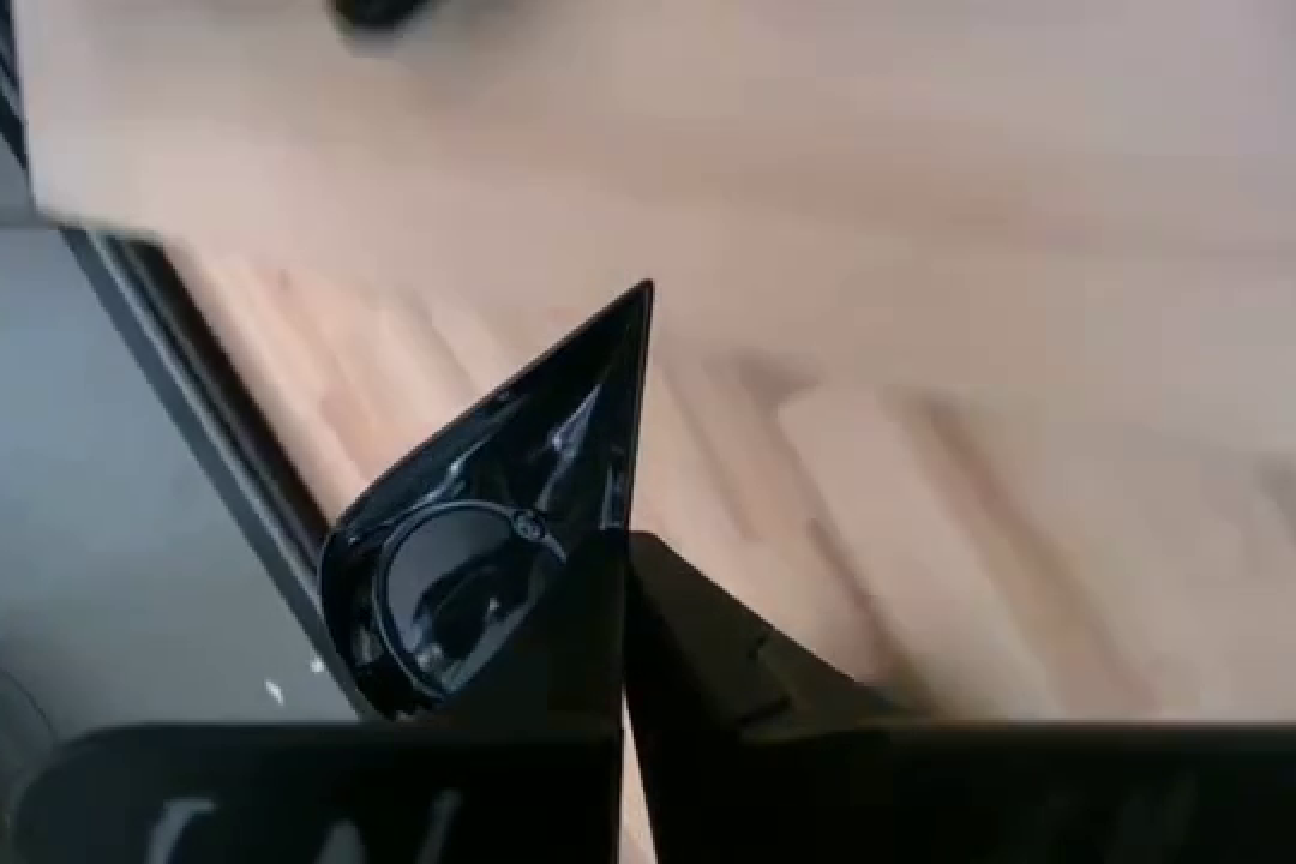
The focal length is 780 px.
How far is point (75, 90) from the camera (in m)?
0.25
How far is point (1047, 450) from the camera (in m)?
0.29
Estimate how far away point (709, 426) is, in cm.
34.4
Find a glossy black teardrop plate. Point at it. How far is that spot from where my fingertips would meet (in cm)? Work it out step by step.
Where the fingertips would meet: at (625, 575), depth ≈ 11.0 cm
Glossy black teardrop plate: at (454, 541), depth ≈ 12.0 cm
Forward = object depth - fingertip depth = 12.0 - 11.0 = 1.0 cm
Right of the fingertips ≈ -2.5 cm
Down from the fingertips ≈ -0.3 cm
Distance = sqrt(forward^2 + right^2 + down^2) = sqrt(1.0^2 + (-2.5)^2 + (-0.3)^2) = 2.7 cm
